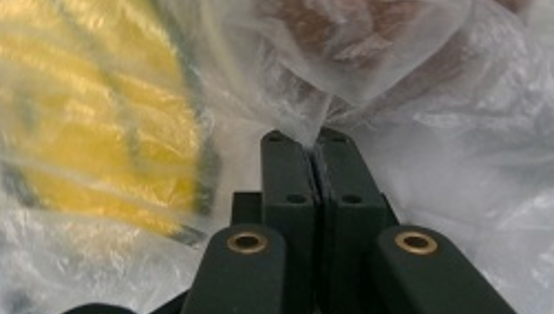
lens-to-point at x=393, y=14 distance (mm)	136
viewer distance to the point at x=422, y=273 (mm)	67
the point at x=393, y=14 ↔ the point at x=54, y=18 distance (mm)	104
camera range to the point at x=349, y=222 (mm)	80
